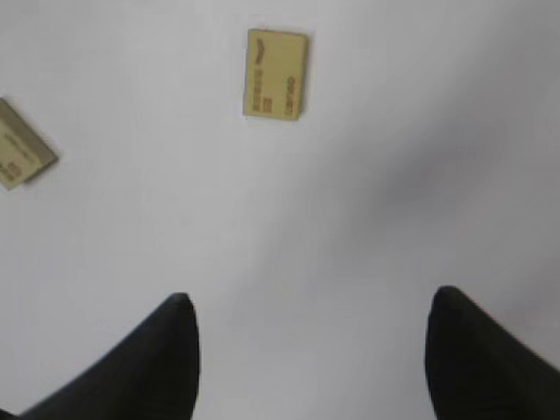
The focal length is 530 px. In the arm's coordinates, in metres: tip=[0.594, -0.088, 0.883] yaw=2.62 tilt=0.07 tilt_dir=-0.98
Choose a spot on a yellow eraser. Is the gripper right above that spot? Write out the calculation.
Yellow eraser: pixel (277, 54)
Spot straight below the gripper: (325, 178)
Gap right in the image ~ -0.018 m
Gap up in the image ~ 0.051 m
Image right, in the arm's axes = (cos(yaw), sin(yaw)) = (cos(2.62), sin(2.62)) = (-0.867, 0.498)
Image up, in the arm's axes = (-sin(yaw), cos(yaw)) = (-0.498, -0.867)
Move = gap right * image right + gap up * image up = -0.018 * (-0.867, 0.498) + 0.051 * (-0.498, -0.867) = (-0.010, -0.053) m
Target = tip + move = (0.594, -0.088) + (-0.010, -0.053) = (0.584, -0.141) m
Length of the move = sqrt((-0.010)**2 + (-0.053)**2) = 0.054 m
Lined up (within 0.02 m)? 0.054 >= 0.02, so no
